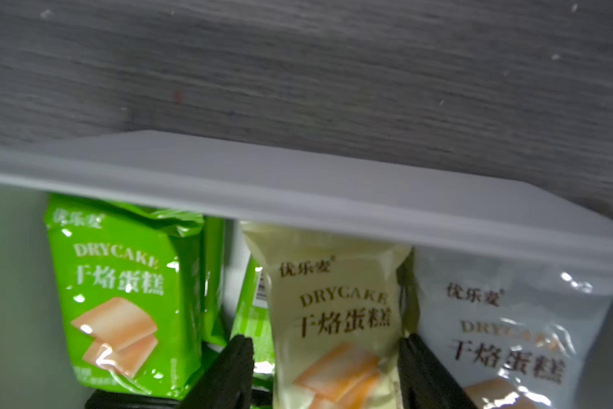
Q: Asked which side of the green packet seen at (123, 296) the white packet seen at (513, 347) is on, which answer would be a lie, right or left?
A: left
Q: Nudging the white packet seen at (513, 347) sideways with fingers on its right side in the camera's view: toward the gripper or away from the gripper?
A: toward the gripper
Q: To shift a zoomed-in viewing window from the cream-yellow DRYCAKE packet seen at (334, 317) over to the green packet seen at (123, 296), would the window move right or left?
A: left
